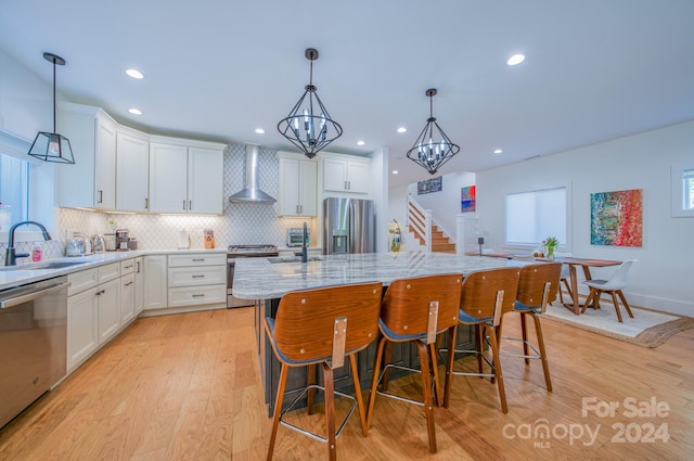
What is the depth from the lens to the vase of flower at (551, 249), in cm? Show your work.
Edges: (550, 236), (550, 259)
Real size parallel to the image plane ≈ 36.5 cm
Size in pixels = 259 - 236 = 23 px
Focal length ≈ 260 px
Distance from the camera = focal length · real size / size in pixels = 260 · 36.5 / 23 = 412.6 cm
